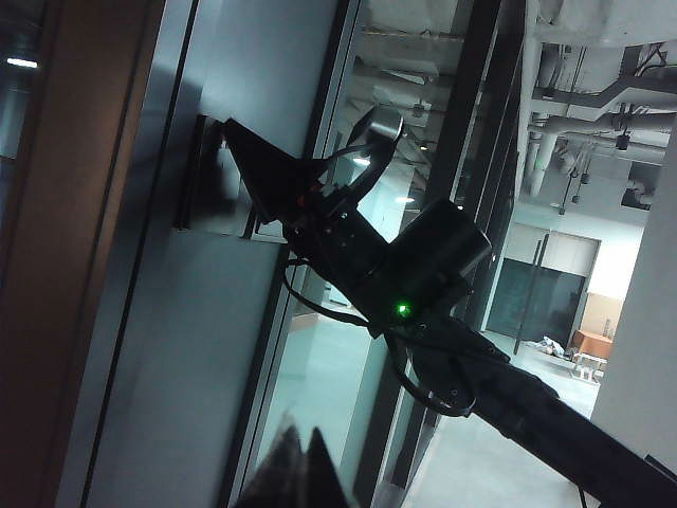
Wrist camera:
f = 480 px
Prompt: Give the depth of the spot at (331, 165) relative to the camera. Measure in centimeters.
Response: 38.8 cm

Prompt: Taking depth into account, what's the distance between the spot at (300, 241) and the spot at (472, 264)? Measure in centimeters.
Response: 13.8 cm

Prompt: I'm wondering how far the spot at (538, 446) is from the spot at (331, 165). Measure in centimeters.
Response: 27.3 cm

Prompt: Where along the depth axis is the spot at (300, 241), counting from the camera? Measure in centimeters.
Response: 37.4 cm

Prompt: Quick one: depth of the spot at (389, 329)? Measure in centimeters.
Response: 38.1 cm

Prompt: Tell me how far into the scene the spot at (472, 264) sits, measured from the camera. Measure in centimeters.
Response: 38.4 cm

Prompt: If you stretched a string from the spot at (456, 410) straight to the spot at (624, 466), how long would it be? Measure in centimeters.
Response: 13.7 cm

